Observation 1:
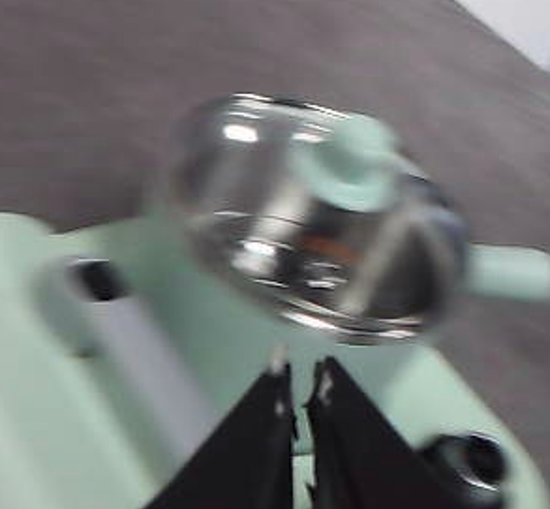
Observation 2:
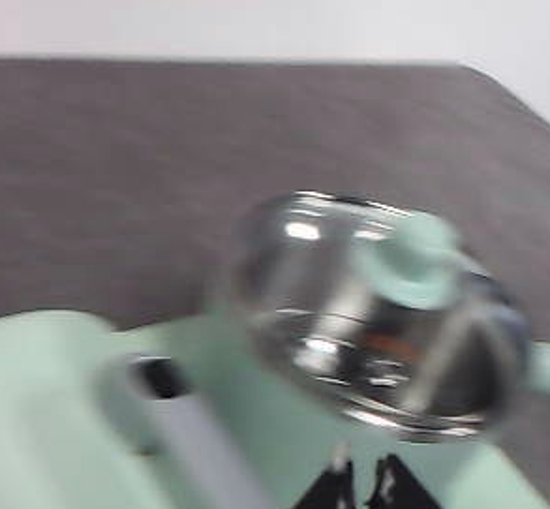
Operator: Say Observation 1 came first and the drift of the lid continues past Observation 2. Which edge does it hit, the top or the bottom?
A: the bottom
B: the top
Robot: A: the bottom
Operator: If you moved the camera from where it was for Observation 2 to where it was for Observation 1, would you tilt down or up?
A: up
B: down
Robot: B: down
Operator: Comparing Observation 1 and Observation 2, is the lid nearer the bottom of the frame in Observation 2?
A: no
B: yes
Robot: B: yes
